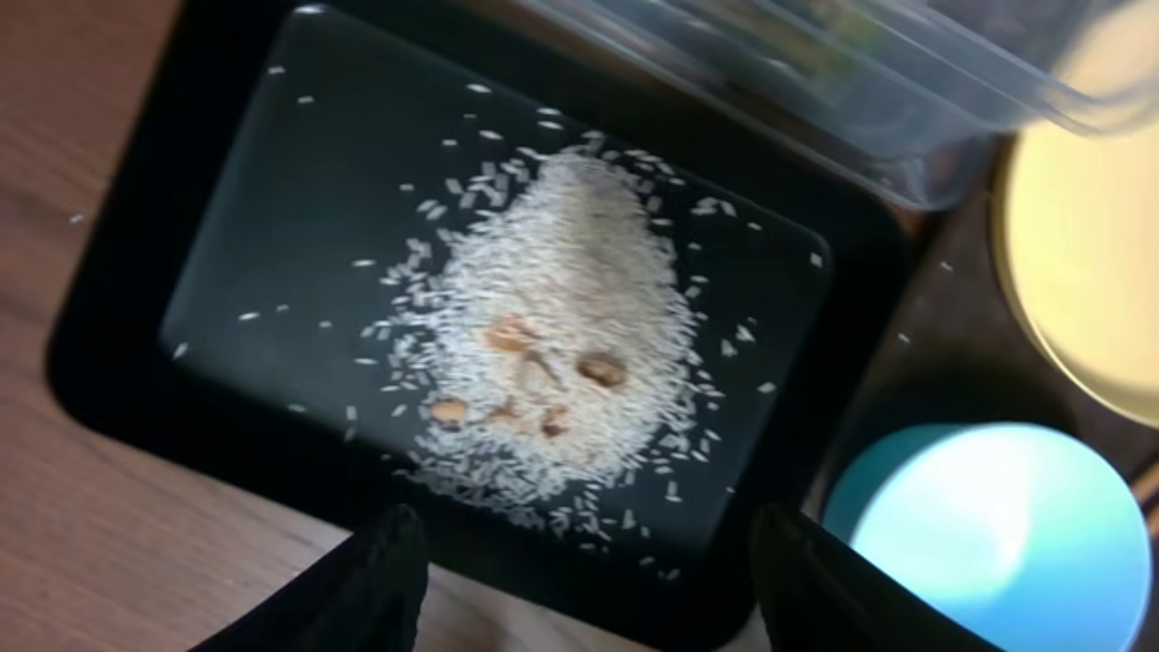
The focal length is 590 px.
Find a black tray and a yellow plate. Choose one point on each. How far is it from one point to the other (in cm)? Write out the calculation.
Black tray: at (171, 410), depth ~ 23.3 cm
Yellow plate: at (1076, 198), depth ~ 25.5 cm
Difference in the image plane ~ 39.1 cm
Depth difference = 25.5 - 23.3 = 2.2 cm
Distance = sqrt(difference in the image plane**2 + depth difference**2) = sqrt(39.1**2 + 2.2**2) = 39.2 cm
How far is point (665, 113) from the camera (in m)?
0.23
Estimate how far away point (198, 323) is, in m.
0.24
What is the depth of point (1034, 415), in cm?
26.5
